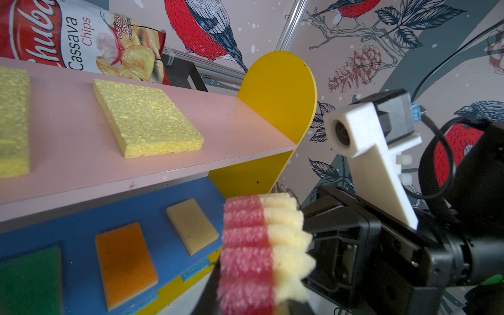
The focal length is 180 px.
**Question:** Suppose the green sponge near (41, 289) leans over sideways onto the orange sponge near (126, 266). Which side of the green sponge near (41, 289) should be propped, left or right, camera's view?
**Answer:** right

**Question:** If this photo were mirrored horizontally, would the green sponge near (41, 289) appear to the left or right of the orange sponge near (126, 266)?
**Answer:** right

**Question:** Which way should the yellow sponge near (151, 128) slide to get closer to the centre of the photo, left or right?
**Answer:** right

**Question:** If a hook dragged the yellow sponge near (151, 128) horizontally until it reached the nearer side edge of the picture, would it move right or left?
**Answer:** left

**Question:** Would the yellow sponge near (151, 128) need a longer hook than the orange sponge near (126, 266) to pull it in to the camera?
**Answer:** no

